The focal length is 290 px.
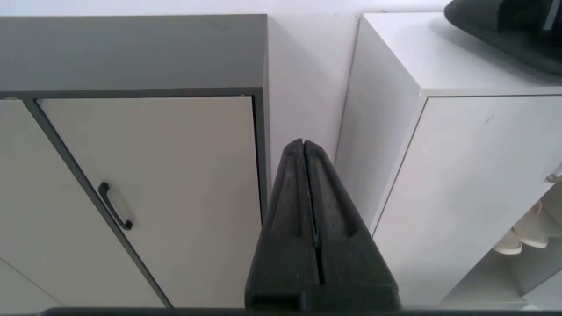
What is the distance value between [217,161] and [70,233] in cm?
34.5

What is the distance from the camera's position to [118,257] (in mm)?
599

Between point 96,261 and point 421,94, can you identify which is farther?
point 96,261

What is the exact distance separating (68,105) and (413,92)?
443 mm

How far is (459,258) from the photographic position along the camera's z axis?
644 millimetres

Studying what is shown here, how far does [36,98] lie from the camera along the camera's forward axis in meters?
0.350

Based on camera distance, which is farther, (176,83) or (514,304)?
(514,304)

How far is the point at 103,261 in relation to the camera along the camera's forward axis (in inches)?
23.91

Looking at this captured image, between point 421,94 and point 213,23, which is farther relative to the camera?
point 213,23

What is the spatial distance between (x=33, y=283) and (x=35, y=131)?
50.1cm

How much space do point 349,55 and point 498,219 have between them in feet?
1.433

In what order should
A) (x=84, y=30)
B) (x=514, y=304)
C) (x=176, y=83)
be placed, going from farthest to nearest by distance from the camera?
(x=514, y=304)
(x=84, y=30)
(x=176, y=83)

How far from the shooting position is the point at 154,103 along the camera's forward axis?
0.353m

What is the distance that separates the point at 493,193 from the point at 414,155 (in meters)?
0.186

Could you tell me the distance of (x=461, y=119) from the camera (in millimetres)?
386

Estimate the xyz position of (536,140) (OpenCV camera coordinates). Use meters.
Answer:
(0.367, -0.032, 0.406)

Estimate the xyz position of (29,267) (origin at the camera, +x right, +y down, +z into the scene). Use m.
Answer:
(-0.536, 0.225, 0.612)

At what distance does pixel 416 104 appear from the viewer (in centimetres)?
37.5

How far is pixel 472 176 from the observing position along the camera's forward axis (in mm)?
459

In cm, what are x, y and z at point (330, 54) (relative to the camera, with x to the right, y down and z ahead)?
(11.0, -23.2, 61.8)

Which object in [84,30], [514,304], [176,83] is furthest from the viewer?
[514,304]

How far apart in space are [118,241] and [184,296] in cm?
27.7

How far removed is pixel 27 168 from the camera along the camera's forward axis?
0.415m
